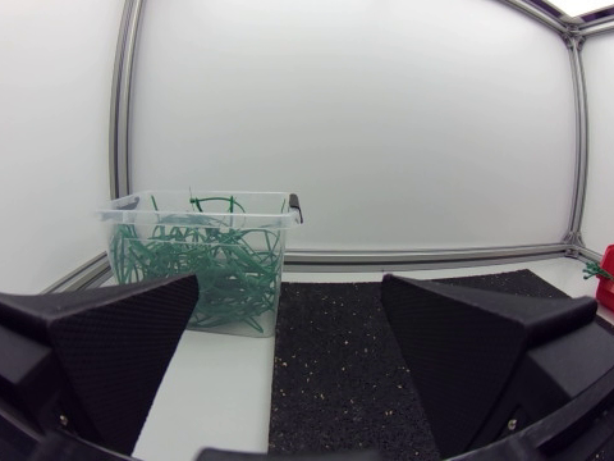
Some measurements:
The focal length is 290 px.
Tell me whether the point at (x=502, y=284) is closer to the camera than the point at (x=380, y=372). Reply YES or NO.
Answer: NO.
The point at (x=247, y=450) nearer to the lens than the bin at pixel (x=205, y=256)? Reply YES or NO.
Answer: YES.
Distance from camera to the point at (x=352, y=325): does it exceed 18 centimetres? Reply YES or NO.
Answer: YES.
From the camera's point of view, is the point at (x=216, y=342) or the point at (x=236, y=205) farther away? Answer in a sentence.
Answer: The point at (x=236, y=205) is further away.
Q: distance between the point at (x=114, y=234) and the bin at pixel (x=205, y=256)? A rough figure will do. Tell me briefly.
Answer: About 13 centimetres.
